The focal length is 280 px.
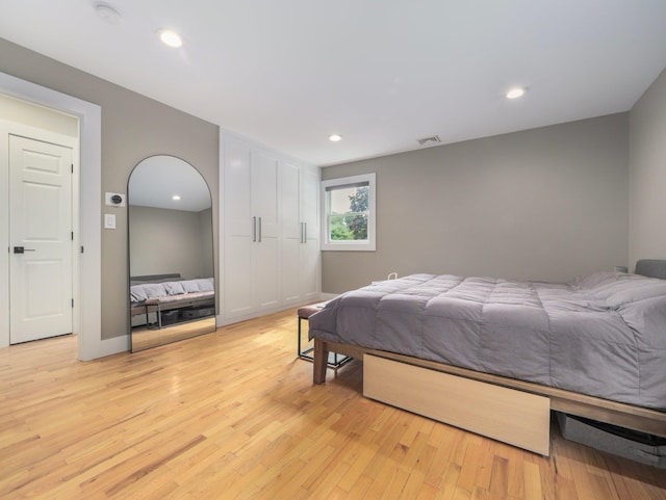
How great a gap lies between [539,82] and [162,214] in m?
3.83

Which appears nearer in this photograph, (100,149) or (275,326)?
(100,149)

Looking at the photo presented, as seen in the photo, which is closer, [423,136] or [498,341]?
[498,341]

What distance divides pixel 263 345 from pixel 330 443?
156cm

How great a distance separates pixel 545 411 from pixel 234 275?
10.8 ft

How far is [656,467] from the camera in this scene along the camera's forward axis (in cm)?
128

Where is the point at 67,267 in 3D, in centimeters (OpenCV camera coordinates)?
(-304, 20, 323)

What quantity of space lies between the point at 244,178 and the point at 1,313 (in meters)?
2.78

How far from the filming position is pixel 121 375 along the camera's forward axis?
216 centimetres

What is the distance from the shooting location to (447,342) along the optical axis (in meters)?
1.58

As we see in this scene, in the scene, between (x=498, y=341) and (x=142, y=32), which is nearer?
(x=498, y=341)

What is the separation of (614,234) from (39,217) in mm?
6207

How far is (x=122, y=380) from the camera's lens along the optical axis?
6.81 feet

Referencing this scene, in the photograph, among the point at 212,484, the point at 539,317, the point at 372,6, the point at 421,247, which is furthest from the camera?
the point at 421,247

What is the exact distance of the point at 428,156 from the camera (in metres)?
4.13

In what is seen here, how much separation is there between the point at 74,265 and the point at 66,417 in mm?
2349

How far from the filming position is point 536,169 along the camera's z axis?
3424 millimetres

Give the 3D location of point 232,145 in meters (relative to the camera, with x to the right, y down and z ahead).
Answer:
(-1.28, -1.34, 3.61)

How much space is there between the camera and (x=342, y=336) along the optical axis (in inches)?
77.0

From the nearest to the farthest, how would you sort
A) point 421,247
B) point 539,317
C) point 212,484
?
point 212,484, point 539,317, point 421,247

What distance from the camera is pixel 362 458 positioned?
4.39 feet

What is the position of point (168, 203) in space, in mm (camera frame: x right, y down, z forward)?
(-1792, -509, 3074)

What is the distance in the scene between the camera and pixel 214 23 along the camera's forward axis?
1.85 meters
